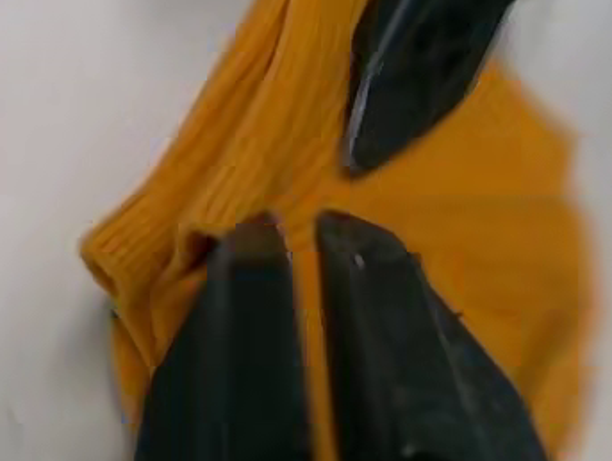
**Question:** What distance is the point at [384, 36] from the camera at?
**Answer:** about 141 mm

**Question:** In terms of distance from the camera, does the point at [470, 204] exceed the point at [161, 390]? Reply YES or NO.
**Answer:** YES

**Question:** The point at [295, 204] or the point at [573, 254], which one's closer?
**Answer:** the point at [295, 204]

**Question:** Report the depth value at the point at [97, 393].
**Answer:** about 142 mm

